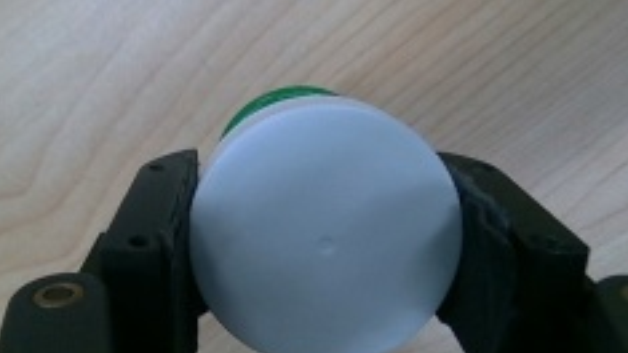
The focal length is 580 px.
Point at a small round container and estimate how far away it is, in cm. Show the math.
Location: (324, 212)
Opposite edges: (202, 184), (450, 283)
Size in pixels = √((450 - 202)² + (283 - 184)²) = 267 px
Physical size ≈ 4.2 cm
Distance = focal length × physical size / size in pixels = 580 × 4.2 / 267 = 9.1 cm
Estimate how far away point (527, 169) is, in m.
0.178
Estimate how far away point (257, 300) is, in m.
0.090
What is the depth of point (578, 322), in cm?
7.4
